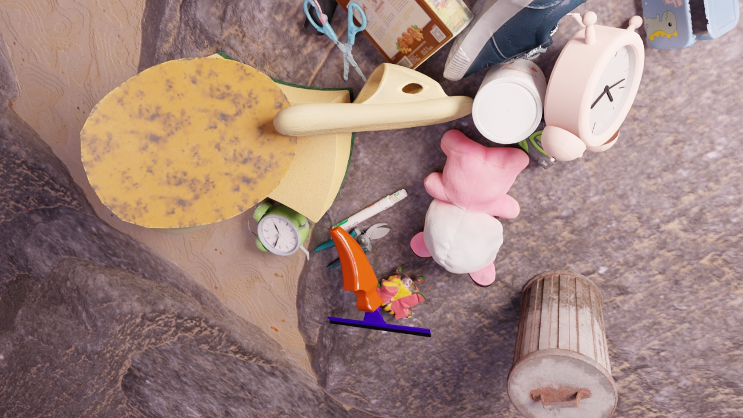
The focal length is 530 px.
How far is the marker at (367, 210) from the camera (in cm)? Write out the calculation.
Opposite edges: (341, 227), (406, 191)
True size parallel to the image plane: about 11.9 cm
Apparent size = sqrt((406 - 341)^2 + (227 - 191)^2) = 74 px
Depth = focal length * true size / apparent size = 530 * 11.9 / 74 = 85.2 cm
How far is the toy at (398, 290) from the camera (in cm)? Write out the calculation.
Opposite edges: (378, 283), (412, 316)
True size parallel to the image plane: about 7.8 cm
Apparent size = sqrt((412 - 378)^2 + (316 - 283)^2) = 47 px
Depth = focal length * true size / apparent size = 530 * 7.8 / 47 = 88.0 cm
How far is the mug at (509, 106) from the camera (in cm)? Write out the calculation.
Opposite edges: (510, 62), (510, 144)
True size parallel to the image plane: about 10.1 cm
Apparent size = 144 - 62 = 82 px
Depth = focal length * true size / apparent size = 530 * 10.1 / 82 = 65.3 cm
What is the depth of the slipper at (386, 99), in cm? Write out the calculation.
Opposite edges: (275, 117), (473, 100)
True size parallel to the image plane: about 25.4 cm
Apparent size = sqrt((473 - 275)^2 + (117 - 100)^2) = 199 px
Depth = focal length * true size / apparent size = 530 * 25.4 / 199 = 67.6 cm
